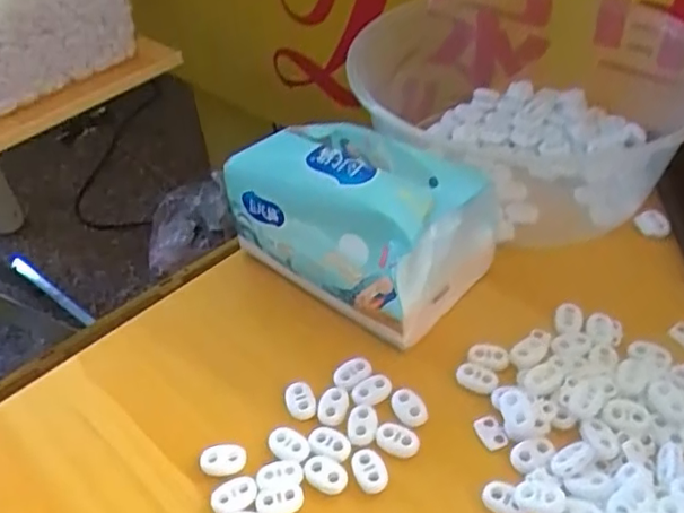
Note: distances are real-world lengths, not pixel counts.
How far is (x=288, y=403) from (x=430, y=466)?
0.08 m

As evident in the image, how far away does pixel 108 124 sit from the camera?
1.48 meters

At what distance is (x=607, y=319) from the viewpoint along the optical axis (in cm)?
38.0

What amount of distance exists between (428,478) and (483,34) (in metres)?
0.45

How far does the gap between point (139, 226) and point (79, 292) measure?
176 mm

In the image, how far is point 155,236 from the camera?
116.5 cm

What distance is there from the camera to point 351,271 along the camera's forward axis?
373mm

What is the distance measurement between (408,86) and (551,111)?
0.25 metres

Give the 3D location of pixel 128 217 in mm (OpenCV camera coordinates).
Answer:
(-422, -77, 1305)

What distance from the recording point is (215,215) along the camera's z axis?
119.3cm

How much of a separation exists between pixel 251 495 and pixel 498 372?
0.14 meters

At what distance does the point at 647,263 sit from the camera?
41.0cm

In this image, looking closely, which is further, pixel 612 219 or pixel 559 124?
pixel 559 124

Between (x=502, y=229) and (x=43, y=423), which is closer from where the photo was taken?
(x=43, y=423)

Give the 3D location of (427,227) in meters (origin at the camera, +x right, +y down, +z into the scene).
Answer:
(0.044, -0.015, 0.345)

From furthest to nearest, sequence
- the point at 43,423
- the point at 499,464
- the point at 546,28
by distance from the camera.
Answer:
the point at 546,28, the point at 43,423, the point at 499,464

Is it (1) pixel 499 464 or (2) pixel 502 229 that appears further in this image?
(2) pixel 502 229

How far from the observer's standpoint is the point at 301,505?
0.32 meters

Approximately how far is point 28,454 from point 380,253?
0.22 m

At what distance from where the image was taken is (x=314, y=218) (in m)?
0.38

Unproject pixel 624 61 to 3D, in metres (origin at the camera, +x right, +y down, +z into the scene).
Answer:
(0.237, -0.163, 0.553)

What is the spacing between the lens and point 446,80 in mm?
734

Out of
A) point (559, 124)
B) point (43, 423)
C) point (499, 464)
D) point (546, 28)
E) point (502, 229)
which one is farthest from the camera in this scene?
point (546, 28)
